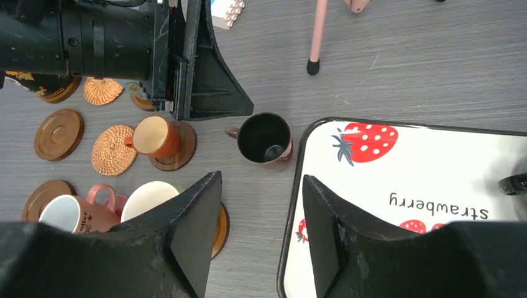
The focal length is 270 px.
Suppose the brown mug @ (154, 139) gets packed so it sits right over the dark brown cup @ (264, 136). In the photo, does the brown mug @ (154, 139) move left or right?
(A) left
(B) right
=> B
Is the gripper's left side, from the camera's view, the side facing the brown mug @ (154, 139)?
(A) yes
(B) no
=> A
